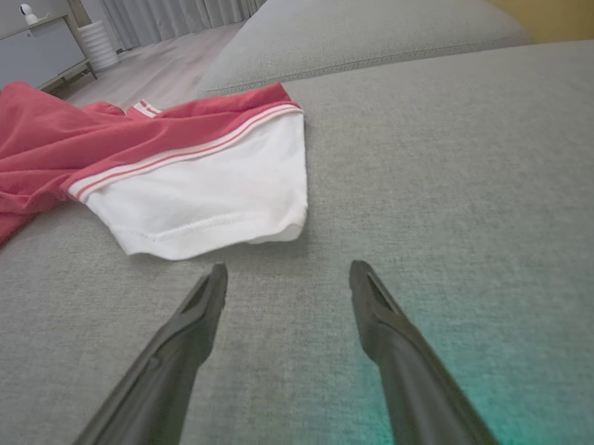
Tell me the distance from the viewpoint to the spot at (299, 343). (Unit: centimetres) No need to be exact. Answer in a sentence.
In this image, the depth of the spot at (299, 343) is roughly 11 centimetres.

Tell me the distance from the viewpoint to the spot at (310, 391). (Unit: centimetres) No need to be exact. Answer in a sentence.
In this image, the depth of the spot at (310, 391) is roughly 9 centimetres.

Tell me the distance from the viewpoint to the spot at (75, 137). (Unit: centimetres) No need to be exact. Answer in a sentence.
In this image, the depth of the spot at (75, 137) is roughly 20 centimetres.

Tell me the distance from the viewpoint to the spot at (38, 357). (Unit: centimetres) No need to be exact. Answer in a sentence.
In this image, the depth of the spot at (38, 357) is roughly 12 centimetres.

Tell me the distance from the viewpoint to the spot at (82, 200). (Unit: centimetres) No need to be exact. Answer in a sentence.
In this image, the depth of the spot at (82, 200) is roughly 17 centimetres.

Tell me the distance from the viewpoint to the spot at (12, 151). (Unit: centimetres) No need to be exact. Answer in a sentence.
In this image, the depth of the spot at (12, 151) is roughly 20 centimetres.

